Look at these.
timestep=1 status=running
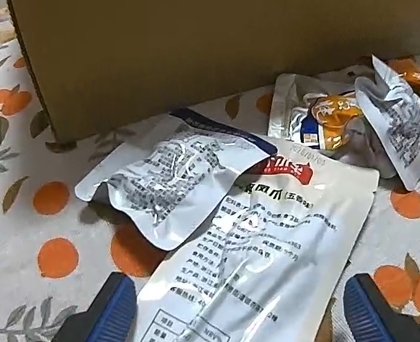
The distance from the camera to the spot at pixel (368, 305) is 9.0 centimeters.
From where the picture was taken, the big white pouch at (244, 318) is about 11.5 centimeters away.
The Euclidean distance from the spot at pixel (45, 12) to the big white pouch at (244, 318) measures 14.6 centimeters.
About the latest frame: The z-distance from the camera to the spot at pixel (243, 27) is 18.3 centimeters.
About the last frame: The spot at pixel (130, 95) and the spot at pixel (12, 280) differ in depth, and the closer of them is the spot at pixel (12, 280).
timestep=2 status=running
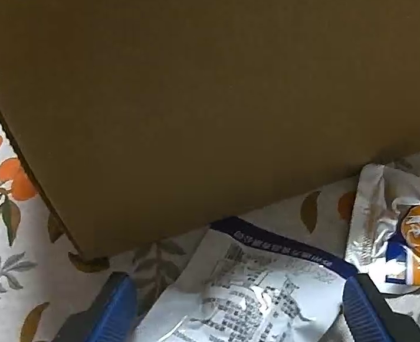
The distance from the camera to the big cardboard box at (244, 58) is 10.1 centimeters.
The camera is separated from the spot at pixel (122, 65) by 9.0 centimeters.
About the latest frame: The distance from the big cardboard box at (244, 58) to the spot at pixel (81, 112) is 4.9 centimeters.
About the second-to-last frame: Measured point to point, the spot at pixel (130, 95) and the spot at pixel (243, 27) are 7.1 centimeters apart.
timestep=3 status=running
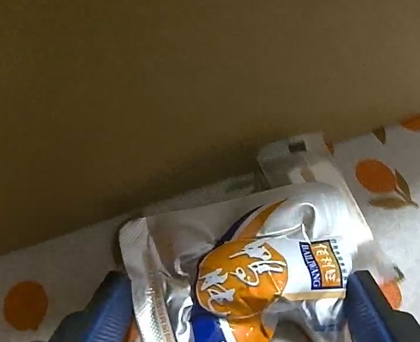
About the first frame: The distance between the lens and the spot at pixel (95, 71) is 16.9 centimeters.
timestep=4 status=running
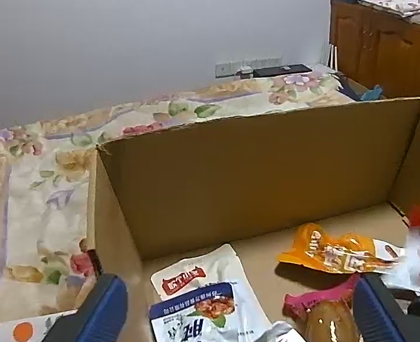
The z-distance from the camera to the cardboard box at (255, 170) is 29.8 centimeters.
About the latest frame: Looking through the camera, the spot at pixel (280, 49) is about 208.4 centimeters away.
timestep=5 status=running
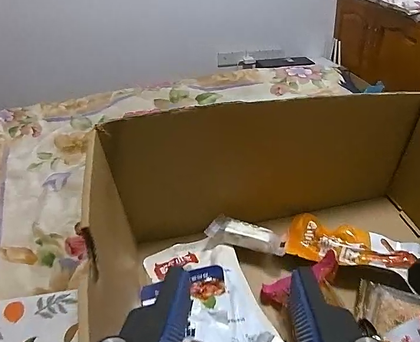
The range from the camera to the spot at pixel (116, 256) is 21.6 centimeters.
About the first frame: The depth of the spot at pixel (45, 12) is 13.5 centimeters.
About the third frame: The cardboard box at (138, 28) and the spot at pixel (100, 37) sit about 0.9 centimeters from each other.
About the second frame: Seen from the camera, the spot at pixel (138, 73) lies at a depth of 9.4 centimeters.
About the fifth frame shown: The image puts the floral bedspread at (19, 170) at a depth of 86.5 centimeters.
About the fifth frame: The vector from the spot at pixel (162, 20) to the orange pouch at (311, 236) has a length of 175.9 centimeters.
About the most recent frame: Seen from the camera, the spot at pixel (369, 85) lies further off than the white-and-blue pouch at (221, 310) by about 157.5 centimeters.
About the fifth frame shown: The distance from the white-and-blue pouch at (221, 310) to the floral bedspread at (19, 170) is 81.9 centimeters.
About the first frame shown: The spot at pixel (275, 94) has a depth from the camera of 21.0 centimeters.
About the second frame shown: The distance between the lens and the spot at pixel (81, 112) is 9.6 centimeters.
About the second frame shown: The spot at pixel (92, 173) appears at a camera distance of 11.4 centimeters.
